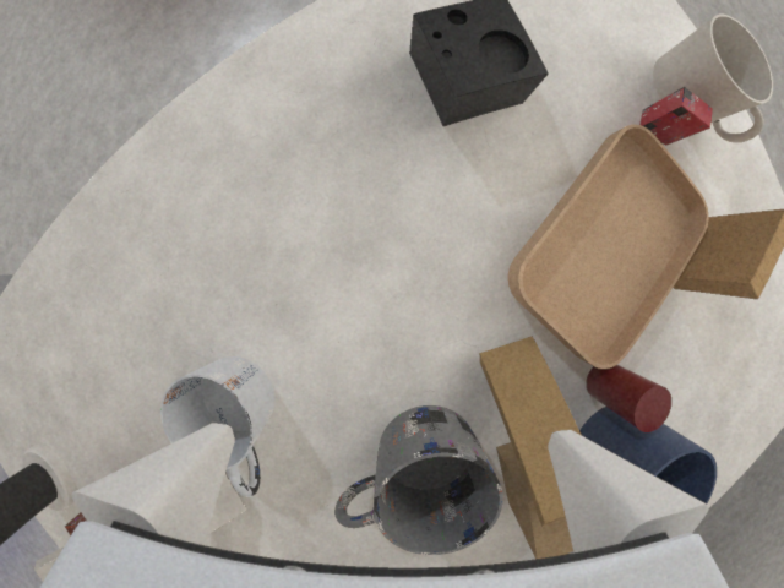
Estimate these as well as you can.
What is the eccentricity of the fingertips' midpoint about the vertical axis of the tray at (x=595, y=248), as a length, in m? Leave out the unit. 0.215
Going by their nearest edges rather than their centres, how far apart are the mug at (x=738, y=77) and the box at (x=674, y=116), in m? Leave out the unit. 0.016
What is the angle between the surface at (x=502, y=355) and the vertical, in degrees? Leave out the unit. 41
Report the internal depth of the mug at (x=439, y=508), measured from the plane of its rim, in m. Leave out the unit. 0.089
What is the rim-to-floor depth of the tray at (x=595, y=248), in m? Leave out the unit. 0.026
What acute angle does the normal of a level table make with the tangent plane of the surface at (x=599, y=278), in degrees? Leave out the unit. 90
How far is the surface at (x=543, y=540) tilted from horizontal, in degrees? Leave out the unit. 0
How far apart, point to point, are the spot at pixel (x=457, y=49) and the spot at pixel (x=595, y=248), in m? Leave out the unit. 0.203
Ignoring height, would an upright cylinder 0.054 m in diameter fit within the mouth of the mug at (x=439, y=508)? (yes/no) Yes
